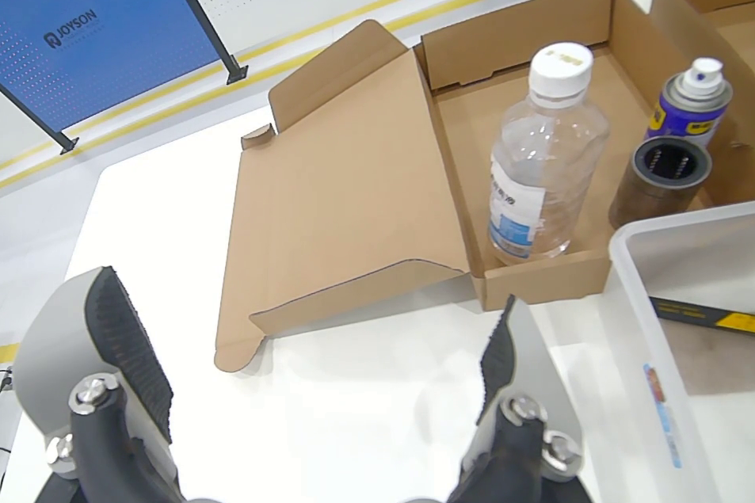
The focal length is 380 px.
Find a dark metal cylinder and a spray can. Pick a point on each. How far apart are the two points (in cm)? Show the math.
Dark metal cylinder: at (666, 171), depth: about 27.2 cm
Spray can: at (695, 98), depth: about 24.8 cm
Difference across the image: about 4.6 cm
Depth difference = 27.2 - 24.8 = 2.4 cm
Distance = sqrt(difference across the image^2 + depth difference^2) = sqrt(4.6^2 + 2.4^2) = 5.2 cm
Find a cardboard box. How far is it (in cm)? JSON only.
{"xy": [364, 203], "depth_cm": 37.9}
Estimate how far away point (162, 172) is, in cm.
61.6
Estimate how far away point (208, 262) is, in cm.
48.4
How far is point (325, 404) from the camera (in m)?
0.348
